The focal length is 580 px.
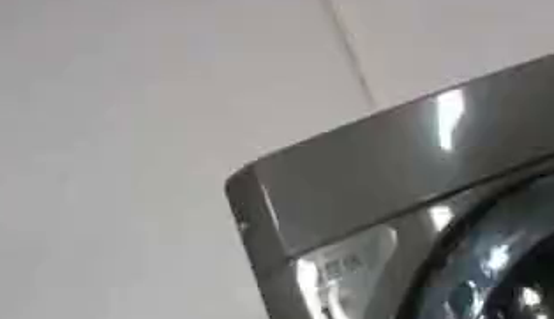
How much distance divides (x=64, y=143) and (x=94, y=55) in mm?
291

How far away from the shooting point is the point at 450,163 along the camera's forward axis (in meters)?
0.684

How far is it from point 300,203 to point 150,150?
3.562ft

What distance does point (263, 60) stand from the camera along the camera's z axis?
181.6 cm

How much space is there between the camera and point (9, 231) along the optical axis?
5.390 feet

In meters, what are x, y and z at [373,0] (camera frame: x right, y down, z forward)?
(0.311, -0.502, 1.890)

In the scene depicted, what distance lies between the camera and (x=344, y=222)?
2.212 feet

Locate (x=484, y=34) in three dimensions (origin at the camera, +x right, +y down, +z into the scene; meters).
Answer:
(0.656, -0.399, 1.809)

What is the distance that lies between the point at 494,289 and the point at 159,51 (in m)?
1.458

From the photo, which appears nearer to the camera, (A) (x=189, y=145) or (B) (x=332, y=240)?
(B) (x=332, y=240)

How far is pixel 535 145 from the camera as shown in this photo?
0.686m

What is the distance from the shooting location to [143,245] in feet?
5.217

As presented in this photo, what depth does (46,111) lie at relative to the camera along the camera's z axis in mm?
1791

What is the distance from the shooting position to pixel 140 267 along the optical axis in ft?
5.132

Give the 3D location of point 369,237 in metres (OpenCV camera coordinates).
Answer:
(0.107, 0.089, 0.663)

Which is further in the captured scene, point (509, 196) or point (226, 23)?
point (226, 23)

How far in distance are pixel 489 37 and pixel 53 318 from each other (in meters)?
1.473

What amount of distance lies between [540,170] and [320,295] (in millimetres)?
301

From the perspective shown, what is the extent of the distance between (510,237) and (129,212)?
47.70 inches

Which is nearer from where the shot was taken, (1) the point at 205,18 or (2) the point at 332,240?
(2) the point at 332,240

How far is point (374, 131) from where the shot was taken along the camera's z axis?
71.5 centimetres
